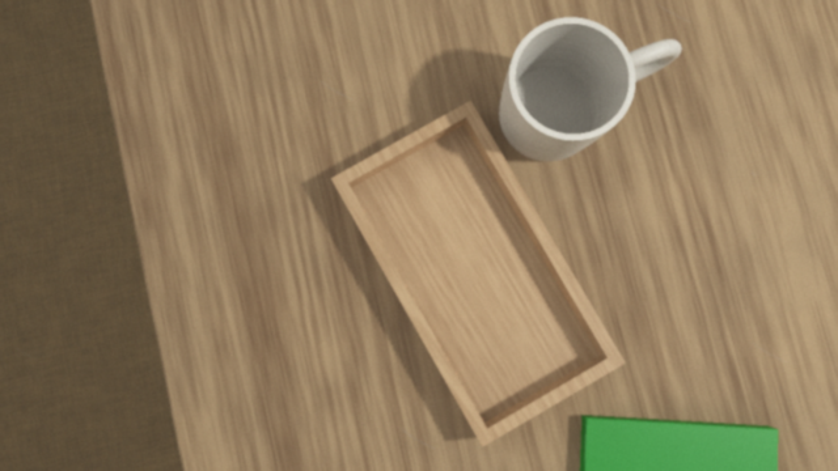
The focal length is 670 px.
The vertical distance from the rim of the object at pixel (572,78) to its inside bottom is 0.066 meters.
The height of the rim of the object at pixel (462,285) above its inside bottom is 0.019 meters.
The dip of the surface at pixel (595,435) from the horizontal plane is 0°.
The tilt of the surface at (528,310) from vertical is 90°.
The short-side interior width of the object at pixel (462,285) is 0.084 meters.
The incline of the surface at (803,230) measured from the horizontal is 0°.
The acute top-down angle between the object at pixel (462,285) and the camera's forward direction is 30°.
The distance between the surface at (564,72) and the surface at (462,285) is 0.155 meters.
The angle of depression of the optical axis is 85°.
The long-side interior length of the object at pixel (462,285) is 0.170 meters.
